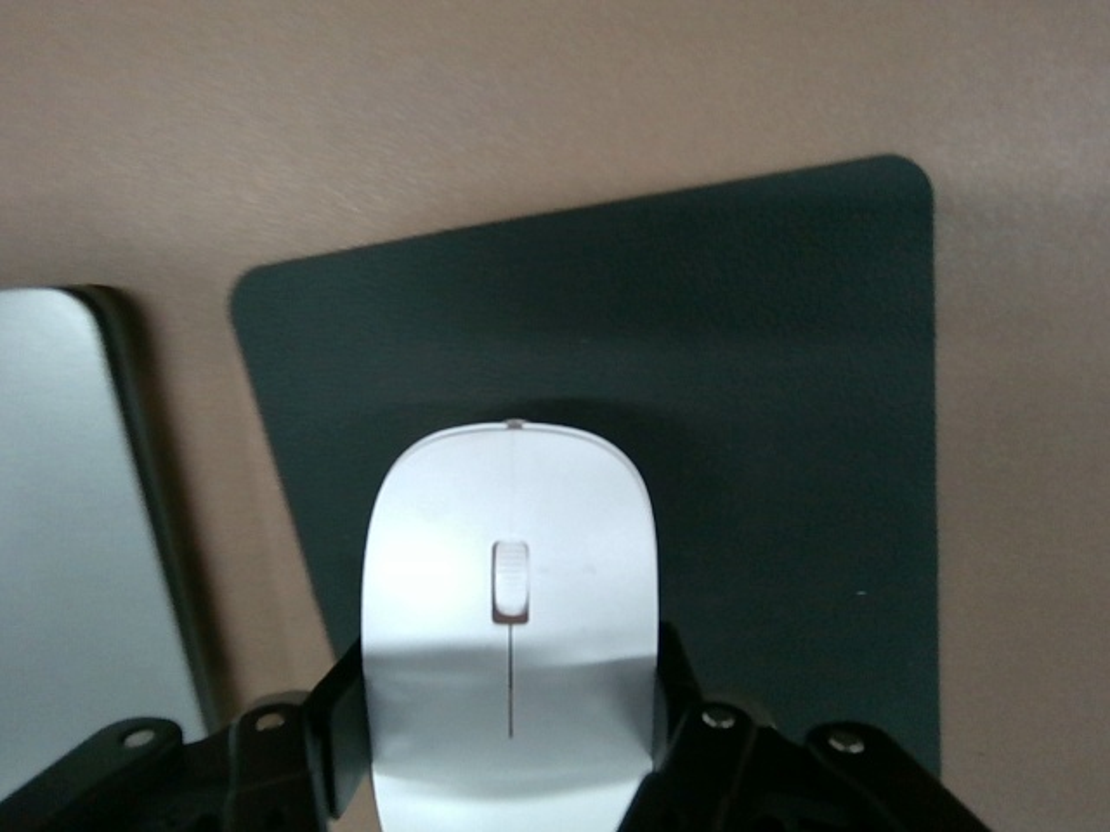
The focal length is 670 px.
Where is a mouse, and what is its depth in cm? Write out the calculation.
Location: (510, 576)
Edges: (361, 625), (658, 625)
Apparent span = 658 - 361 = 297 px
Physical span ≈ 5.6 cm
Distance from the camera = focal length × physical span / apparent span = 670 × 5.6 / 297 = 12.6 cm
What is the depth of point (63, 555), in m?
0.166
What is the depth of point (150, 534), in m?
0.163
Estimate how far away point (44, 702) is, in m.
0.179
